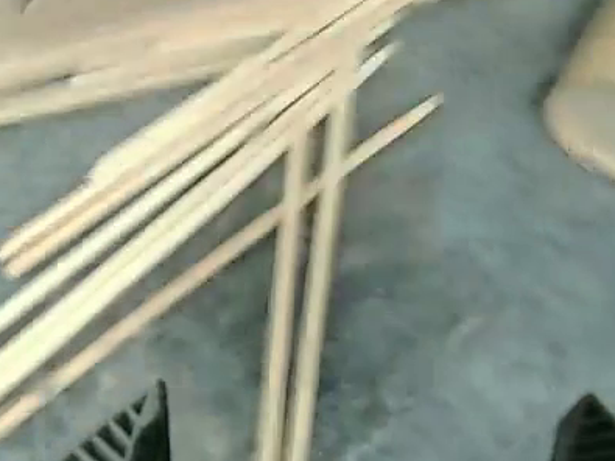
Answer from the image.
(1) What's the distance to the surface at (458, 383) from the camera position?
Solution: The surface at (458, 383) sits about 20.8 centimetres away.
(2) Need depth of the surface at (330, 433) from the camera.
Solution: About 20.1 centimetres from the camera.
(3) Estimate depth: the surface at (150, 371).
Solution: Estimated at 20.2 centimetres.
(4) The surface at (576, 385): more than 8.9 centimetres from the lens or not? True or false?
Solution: true
